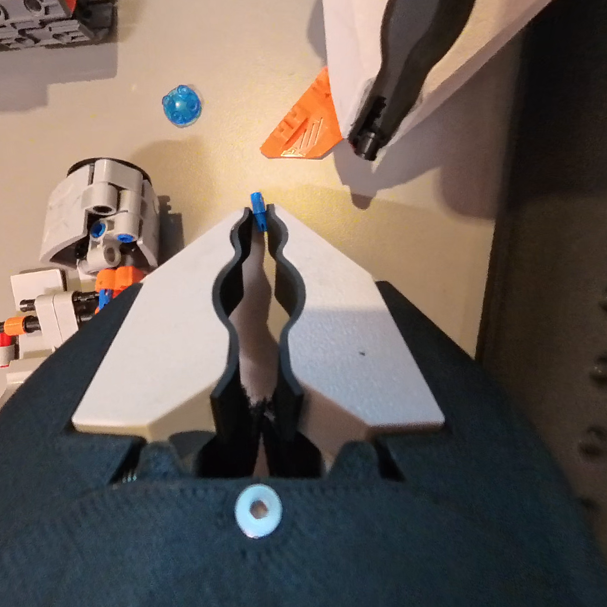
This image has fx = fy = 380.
Q: Am I right that the surface at (130, 256) is closer to the camera than the surface at (539, 462), or not? Answer yes or no.
A: No
Q: Let me check the distance from the surface at (36, 381) to the surface at (525, 395). I need it in m.
A: Around 0.14 m
Q: Need depth of the surface at (532, 40) from the camera. I need it in m.
A: Around 0.13 m
Q: How far from the camera would you say the surface at (328, 404) is (m)?
A: Around 0.07 m
Q: From the camera's viewpoint, is the surface at (431, 412) closer in than the surface at (525, 395)? Answer yes or no.
A: Yes
